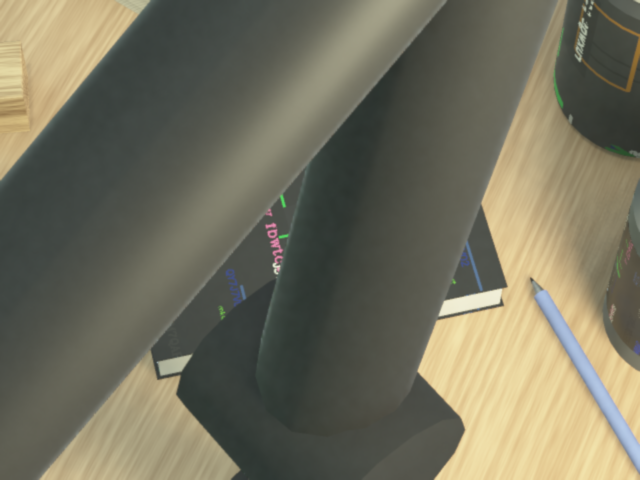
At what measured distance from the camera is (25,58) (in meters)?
1.108

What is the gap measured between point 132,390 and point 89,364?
0.477m

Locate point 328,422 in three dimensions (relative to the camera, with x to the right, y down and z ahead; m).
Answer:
(0.003, 0.066, 0.773)

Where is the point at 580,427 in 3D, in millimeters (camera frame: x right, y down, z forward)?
(123, 88, 1013)

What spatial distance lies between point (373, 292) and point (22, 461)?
18.5 cm

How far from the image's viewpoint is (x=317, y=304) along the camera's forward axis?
724 millimetres

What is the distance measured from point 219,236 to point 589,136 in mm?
558

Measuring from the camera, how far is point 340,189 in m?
0.677

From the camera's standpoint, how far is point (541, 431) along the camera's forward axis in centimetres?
101.1

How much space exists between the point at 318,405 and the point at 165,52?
259mm

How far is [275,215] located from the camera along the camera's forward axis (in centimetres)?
104.1

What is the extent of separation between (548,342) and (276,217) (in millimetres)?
144

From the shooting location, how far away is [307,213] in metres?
0.704

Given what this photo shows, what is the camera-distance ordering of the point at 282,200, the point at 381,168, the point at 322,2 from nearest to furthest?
the point at 322,2 → the point at 381,168 → the point at 282,200

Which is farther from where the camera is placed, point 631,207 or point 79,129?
point 631,207

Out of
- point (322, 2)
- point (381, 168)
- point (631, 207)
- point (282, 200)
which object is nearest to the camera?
point (322, 2)

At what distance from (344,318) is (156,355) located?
11.69 inches

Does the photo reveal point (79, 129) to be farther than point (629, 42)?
No

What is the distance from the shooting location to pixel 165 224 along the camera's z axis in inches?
21.09

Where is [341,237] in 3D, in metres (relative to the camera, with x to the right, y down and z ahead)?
(0.007, -0.001, 0.691)

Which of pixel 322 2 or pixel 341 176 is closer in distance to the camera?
pixel 322 2

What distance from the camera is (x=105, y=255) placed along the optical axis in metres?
0.535

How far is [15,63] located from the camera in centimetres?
106.6
